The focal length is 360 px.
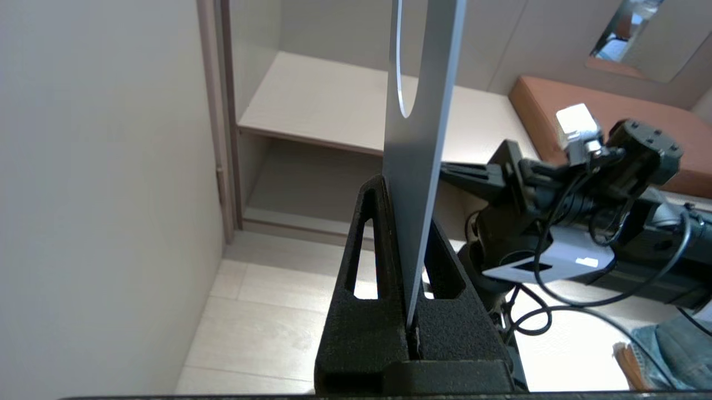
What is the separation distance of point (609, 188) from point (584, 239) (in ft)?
0.228

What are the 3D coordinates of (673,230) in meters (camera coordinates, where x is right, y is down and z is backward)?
(0.290, 0.024, -0.330)

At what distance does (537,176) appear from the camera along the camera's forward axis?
338 millimetres

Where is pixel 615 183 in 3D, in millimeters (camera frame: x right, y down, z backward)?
(226, -18, -315)

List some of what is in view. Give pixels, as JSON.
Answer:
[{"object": "sign", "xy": [420, 139]}]

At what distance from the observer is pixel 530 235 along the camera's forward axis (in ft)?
1.205

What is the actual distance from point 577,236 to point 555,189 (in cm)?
6.6

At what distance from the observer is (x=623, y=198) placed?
1.042ft

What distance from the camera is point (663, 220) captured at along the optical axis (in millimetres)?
330

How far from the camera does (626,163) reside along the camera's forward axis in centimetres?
30.5

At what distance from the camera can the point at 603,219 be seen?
13.27 inches

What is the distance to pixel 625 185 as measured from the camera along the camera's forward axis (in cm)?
31.2

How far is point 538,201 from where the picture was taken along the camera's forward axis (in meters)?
0.336
